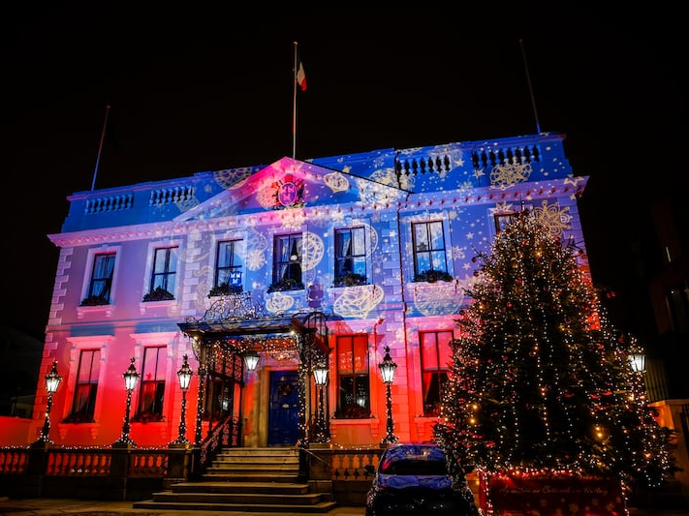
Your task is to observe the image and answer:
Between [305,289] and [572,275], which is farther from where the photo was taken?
[305,289]

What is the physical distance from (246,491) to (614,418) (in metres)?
8.83

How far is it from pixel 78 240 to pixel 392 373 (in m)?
14.1

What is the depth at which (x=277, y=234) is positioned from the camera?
62.1 ft

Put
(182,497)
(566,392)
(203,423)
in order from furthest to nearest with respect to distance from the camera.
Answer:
(203,423) > (182,497) > (566,392)

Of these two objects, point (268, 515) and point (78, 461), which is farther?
point (78, 461)

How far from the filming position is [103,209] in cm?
2075

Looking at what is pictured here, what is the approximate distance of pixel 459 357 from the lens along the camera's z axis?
13007 mm

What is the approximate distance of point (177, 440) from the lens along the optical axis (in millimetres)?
14572

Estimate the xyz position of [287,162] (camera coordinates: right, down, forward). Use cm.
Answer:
(-219, -366, 1927)

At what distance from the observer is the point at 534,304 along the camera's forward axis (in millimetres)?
11794

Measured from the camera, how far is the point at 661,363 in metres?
19.7

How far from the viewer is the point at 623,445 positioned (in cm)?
1059

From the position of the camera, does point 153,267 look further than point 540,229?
Yes

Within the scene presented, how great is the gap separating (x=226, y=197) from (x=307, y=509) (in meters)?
11.8

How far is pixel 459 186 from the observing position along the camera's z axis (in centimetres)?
1839

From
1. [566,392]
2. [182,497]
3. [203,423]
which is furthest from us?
[203,423]

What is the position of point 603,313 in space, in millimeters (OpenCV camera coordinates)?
(6370, 1361, 12702)

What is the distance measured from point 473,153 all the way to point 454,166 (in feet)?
2.89

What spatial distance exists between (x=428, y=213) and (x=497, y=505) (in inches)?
414

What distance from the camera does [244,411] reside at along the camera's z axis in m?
17.2

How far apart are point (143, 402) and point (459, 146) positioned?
14.7m

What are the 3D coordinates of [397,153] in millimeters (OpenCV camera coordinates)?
(2019, -3984, 19355)
